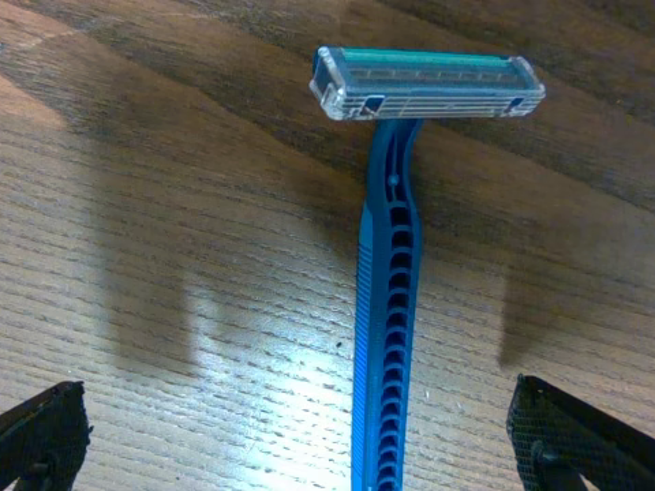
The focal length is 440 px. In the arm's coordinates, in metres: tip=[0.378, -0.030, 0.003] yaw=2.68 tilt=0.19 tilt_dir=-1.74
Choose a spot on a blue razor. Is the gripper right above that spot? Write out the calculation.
Blue razor: at (392, 86)
Where the gripper would land: (288, 366)
Gap right in the picture ≈ 0.017 m
Gap up in the picture ≈ 0.063 m
Picture right, in the arm's axes = (cos(yaw), sin(yaw)) = (cos(2.68), sin(2.68)) = (-0.895, 0.445)
Picture up, in the arm's axes = (-sin(yaw), cos(yaw)) = (-0.445, -0.895)
Move = gap right × picture right + gap up × picture up = 0.017 × (-0.895, 0.445) + 0.063 × (-0.445, -0.895) = (-0.043, -0.049) m
Target = tip + move = (0.378, -0.030) + (-0.043, -0.049) = (0.335, -0.079) m
Length of the move = √((-0.043)² + (-0.049)²) = 0.065 m
Lined up (within 0.02 m)? 0.065 ≥ 0.02, so no
